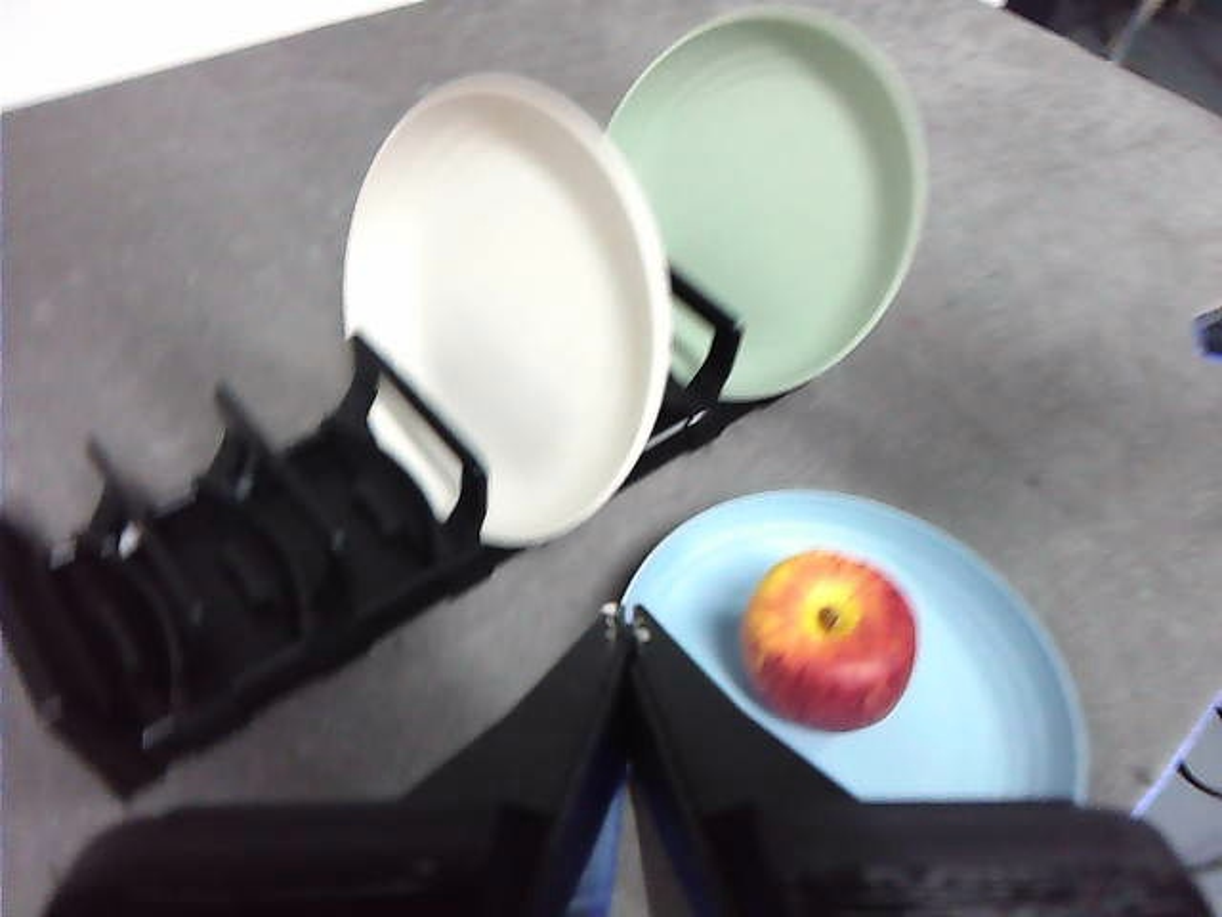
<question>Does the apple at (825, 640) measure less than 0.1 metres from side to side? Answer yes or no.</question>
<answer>yes</answer>
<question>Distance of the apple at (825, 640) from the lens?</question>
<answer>I'd estimate 345 millimetres.</answer>
